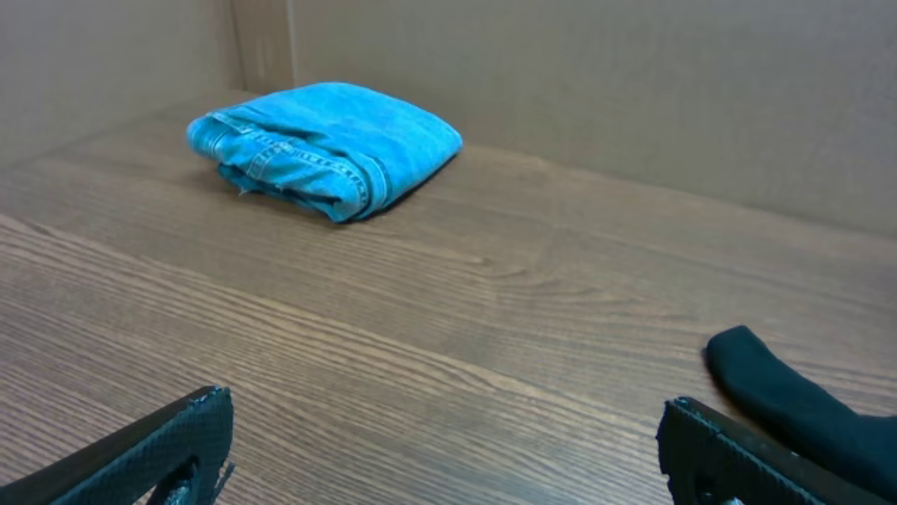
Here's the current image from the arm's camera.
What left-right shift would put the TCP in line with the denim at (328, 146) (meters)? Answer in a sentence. In the left-right direction, the denim at (328, 146) is displaced from the claw by 0.115 meters left.
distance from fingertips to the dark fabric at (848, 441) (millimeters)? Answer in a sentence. The straight-line distance between the gripper tips and the dark fabric at (848, 441) is 307 millimeters.
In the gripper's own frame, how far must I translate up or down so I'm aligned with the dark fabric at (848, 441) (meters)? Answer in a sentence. The TCP, moving up or down in the gripper's frame to center on the dark fabric at (848, 441), needs to go 0.148 meters down.
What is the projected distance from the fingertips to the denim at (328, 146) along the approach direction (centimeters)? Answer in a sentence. Along where the gripper points, the separation between its tips and the denim at (328, 146) is 35.6 centimeters.
